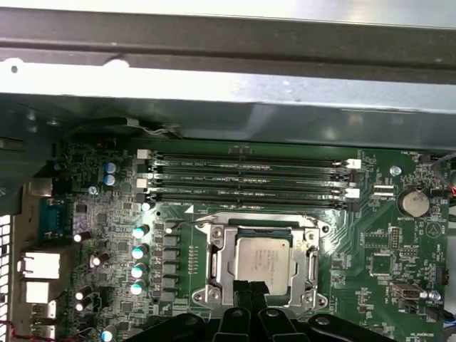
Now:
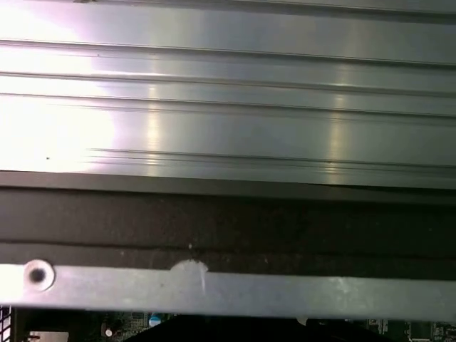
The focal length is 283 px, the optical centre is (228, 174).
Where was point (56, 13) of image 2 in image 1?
out of view
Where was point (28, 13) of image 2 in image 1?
out of view
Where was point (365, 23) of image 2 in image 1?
out of view
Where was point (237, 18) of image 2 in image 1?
out of view
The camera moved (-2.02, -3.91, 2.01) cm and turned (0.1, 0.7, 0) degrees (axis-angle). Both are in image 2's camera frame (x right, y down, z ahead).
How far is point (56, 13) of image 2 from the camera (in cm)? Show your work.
Same point in image 1: out of view, so can't triangulate
Depth ≈ 19.7 cm
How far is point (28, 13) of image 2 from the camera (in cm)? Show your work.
Same point in image 1: out of view, so can't triangulate
Depth ≈ 19.7 cm
